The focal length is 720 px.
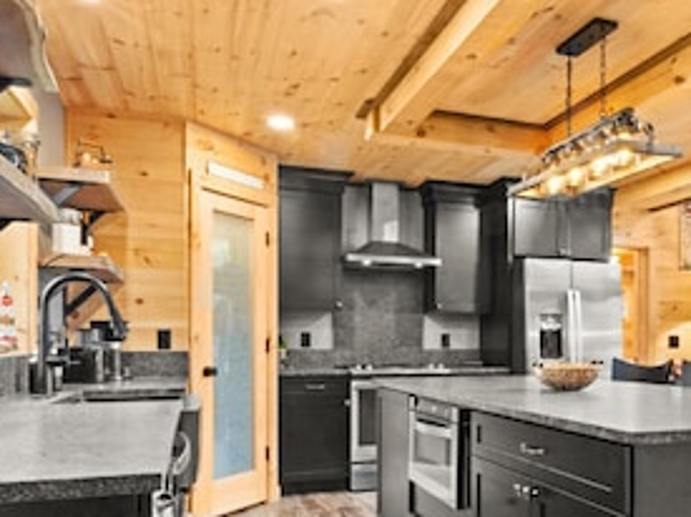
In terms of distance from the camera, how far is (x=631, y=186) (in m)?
5.85

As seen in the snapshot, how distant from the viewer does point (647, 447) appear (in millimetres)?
1543

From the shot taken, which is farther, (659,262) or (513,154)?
(659,262)

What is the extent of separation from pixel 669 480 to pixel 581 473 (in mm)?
241

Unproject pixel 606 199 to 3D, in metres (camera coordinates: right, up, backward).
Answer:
(2.18, 0.48, -5.84)

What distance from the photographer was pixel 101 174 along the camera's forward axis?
3.25m

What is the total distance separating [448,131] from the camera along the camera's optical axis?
4514mm

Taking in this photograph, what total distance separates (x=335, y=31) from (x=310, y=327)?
298 centimetres

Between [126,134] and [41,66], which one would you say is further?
[126,134]

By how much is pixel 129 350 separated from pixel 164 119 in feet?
4.59

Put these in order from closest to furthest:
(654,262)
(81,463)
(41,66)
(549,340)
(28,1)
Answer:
1. (81,463)
2. (28,1)
3. (41,66)
4. (549,340)
5. (654,262)

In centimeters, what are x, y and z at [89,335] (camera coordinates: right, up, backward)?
(-132, -43, -401)

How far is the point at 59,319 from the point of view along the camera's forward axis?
403cm

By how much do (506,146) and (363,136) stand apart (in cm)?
93

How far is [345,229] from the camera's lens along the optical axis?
5.90m

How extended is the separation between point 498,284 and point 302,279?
157cm

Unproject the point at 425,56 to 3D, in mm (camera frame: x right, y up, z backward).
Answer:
(397, 921, -3481)

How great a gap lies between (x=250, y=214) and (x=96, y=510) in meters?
4.02

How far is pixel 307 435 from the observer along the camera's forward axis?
515cm

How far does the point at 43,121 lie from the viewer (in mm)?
4063

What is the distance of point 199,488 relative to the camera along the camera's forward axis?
429 centimetres

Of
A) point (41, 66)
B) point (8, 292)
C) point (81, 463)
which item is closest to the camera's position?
point (81, 463)

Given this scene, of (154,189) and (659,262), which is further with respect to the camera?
(659,262)
